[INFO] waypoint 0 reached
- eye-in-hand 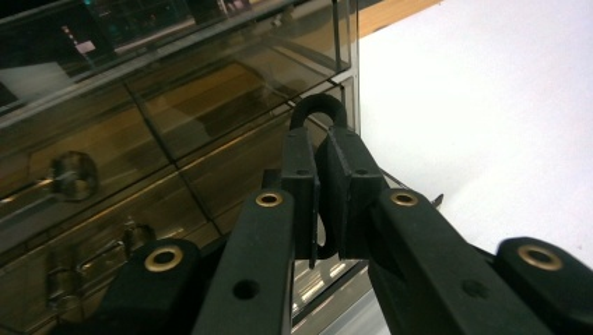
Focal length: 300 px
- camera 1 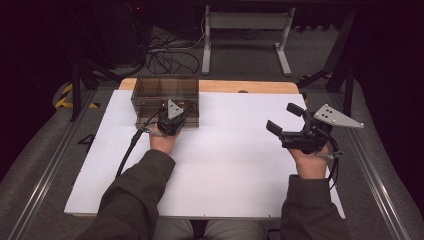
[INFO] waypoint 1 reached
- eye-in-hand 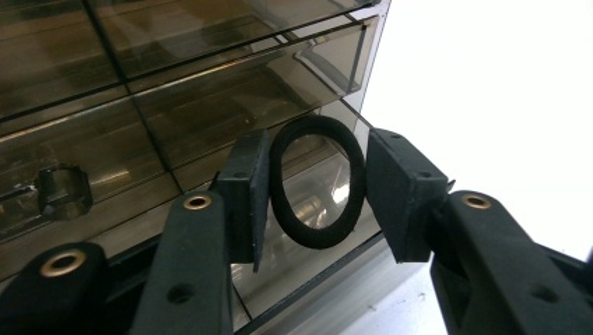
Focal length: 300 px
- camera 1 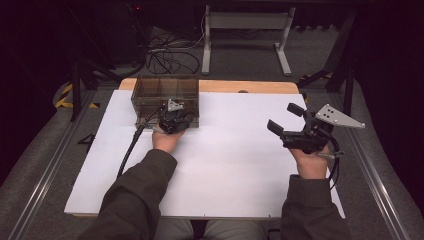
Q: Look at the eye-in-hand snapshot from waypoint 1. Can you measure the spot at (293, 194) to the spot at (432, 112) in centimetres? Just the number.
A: 10.0
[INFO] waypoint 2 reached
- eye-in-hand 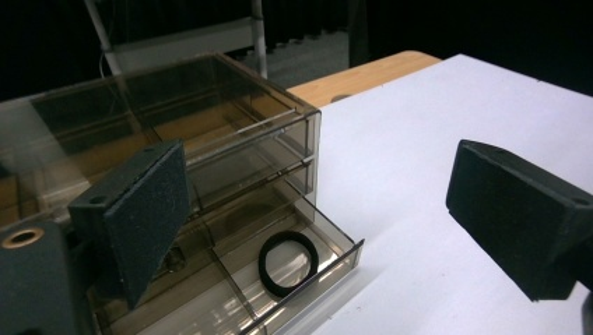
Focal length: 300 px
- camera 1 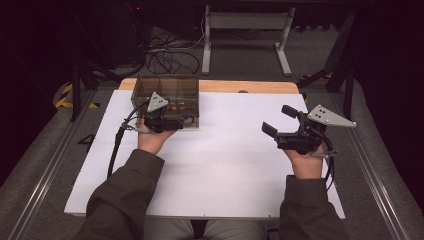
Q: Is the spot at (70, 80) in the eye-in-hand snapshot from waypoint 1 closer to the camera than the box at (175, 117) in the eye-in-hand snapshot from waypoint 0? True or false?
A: True
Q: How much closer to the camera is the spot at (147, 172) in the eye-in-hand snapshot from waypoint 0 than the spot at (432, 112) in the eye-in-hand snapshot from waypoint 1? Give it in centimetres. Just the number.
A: 7.8
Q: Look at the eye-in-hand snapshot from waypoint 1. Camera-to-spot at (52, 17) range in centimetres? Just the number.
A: 5.2
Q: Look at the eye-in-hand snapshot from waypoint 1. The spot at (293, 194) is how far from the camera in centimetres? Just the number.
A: 13.5
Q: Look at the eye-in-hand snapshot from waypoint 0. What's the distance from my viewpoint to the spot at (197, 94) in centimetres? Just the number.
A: 9.3
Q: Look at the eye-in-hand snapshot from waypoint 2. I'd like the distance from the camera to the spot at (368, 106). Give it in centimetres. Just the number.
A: 39.1
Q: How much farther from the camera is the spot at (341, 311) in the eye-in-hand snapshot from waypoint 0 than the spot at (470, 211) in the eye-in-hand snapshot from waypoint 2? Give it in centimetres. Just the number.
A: 4.0
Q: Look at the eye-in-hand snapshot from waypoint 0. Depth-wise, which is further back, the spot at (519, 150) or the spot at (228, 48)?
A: spot at (519, 150)
